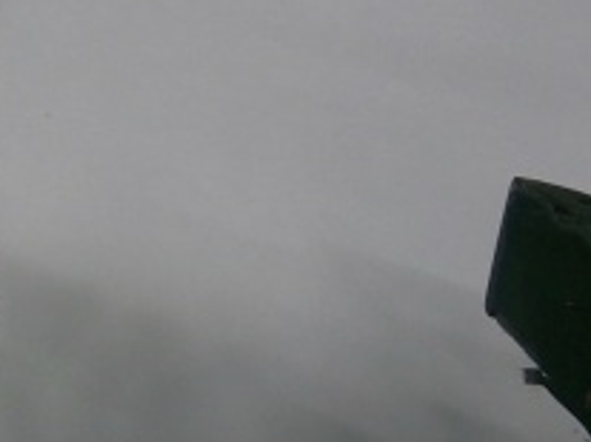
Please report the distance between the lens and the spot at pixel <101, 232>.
Estimated at 0.148 m.
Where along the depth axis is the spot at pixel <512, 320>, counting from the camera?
About 0.099 m from the camera.
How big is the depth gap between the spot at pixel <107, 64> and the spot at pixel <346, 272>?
0.034 m more distance.
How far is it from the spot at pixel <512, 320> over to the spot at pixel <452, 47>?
It comes to 0.146 m.
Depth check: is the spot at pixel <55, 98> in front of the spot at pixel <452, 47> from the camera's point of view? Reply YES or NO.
YES.
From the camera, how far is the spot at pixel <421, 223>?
0.168 m, roughly.
